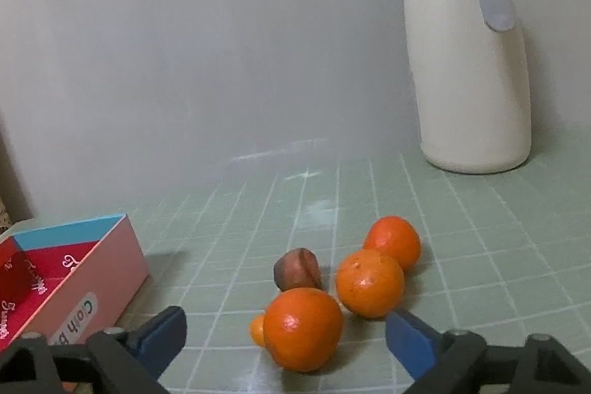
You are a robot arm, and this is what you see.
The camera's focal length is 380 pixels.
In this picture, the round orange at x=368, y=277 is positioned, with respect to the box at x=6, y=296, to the right.
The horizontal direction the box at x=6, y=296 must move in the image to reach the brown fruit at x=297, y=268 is right.
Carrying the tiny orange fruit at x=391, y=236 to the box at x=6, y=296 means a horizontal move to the left in the frame.
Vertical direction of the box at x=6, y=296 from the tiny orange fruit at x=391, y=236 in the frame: down
